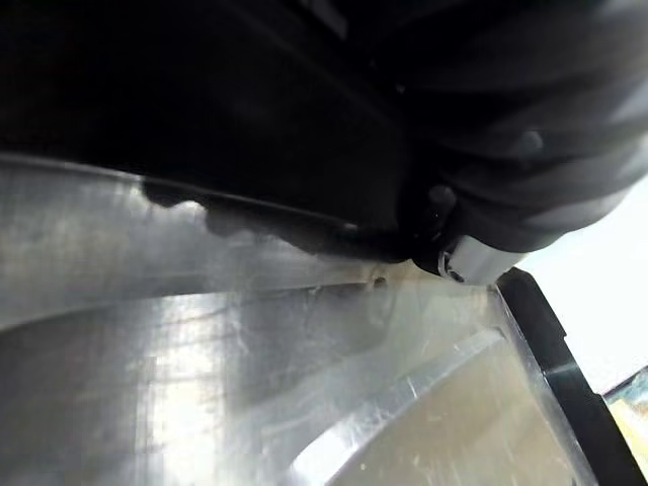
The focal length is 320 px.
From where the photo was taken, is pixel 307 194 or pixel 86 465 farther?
pixel 307 194

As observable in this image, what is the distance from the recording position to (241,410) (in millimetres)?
81

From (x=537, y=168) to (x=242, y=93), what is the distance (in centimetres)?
6.2

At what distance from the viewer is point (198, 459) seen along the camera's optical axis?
7.3cm

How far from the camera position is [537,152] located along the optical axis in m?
0.063

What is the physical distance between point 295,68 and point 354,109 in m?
0.016

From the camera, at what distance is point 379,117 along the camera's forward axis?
74 millimetres

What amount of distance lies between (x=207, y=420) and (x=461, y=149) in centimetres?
8.5

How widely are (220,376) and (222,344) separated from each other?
0.012 meters

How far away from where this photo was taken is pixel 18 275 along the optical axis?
58mm

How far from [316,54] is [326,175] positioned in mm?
26

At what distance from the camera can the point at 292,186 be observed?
0.077 meters

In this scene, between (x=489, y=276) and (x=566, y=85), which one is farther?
(x=489, y=276)

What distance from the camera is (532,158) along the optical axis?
0.065 meters

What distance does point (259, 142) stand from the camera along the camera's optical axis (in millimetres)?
67

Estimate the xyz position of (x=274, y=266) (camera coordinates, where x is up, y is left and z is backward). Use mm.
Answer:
(-1, 14, -80)

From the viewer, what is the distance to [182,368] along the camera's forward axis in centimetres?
7.0

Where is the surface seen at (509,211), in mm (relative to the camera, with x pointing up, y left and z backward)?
(12, -44, -78)

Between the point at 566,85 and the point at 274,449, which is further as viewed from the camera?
the point at 274,449

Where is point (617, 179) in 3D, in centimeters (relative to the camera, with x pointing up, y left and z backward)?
(1.7, -5.8, -6.4)
